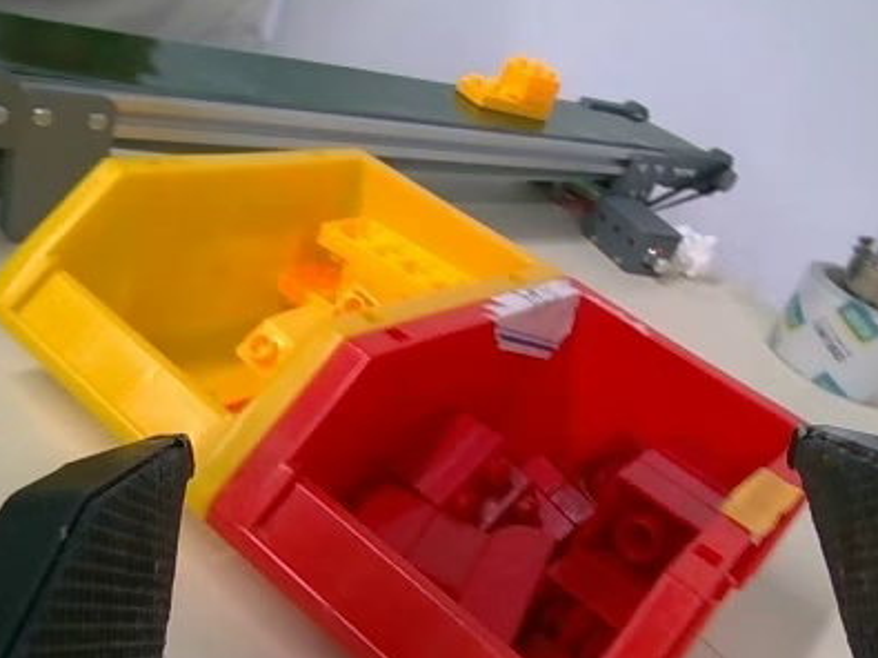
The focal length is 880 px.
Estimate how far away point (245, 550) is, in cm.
22.6
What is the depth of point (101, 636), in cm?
7.4
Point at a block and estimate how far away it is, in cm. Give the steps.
Position in the image: (510, 85)
Edges: (470, 75), (559, 95)
Apparent size = √((559 - 470)² + (95 - 75)²) = 91 px
Physical size ≈ 6.6 cm
Distance = focal length × physical size / apparent size = 880 × 6.6 / 91 = 63.8 cm
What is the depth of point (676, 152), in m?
0.686
